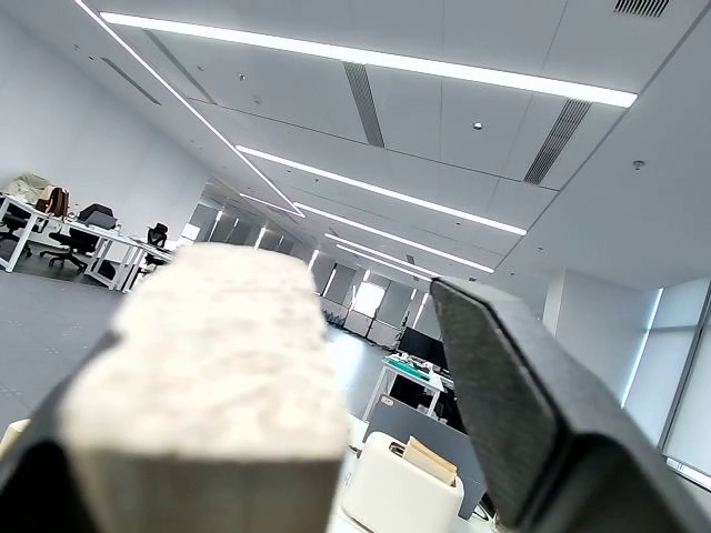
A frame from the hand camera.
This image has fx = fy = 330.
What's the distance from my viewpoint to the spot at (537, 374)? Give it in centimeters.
About 5.5cm from the camera.
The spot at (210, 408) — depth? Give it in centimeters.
Roughly 4.4cm.
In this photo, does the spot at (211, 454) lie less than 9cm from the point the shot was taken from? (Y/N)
Y
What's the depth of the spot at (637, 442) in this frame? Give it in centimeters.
4.8cm.
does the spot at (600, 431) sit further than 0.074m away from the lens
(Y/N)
N
